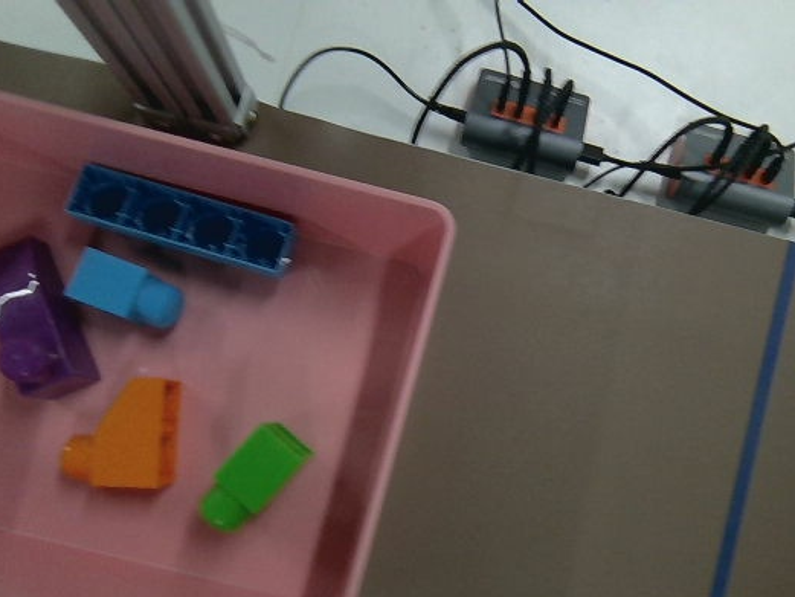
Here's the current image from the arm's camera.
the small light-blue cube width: 1.2 in
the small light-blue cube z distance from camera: 16.1 in
